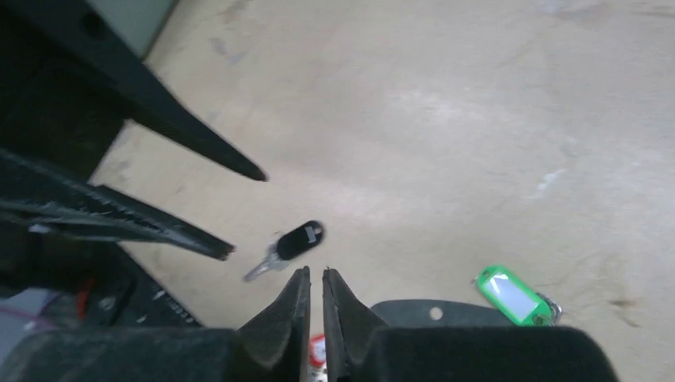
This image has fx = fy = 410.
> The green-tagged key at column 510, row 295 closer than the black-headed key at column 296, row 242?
yep
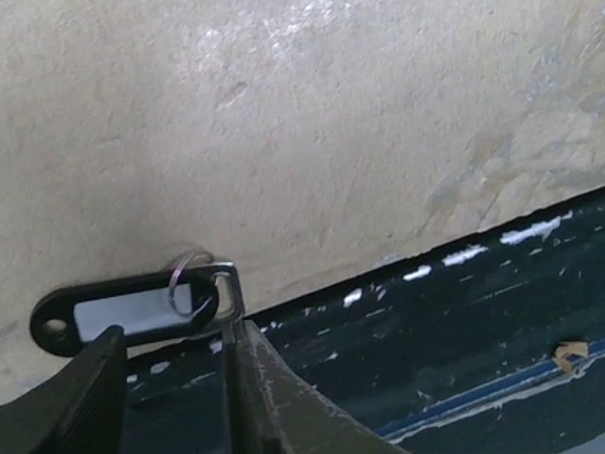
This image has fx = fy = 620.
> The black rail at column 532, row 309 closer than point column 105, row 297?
nope
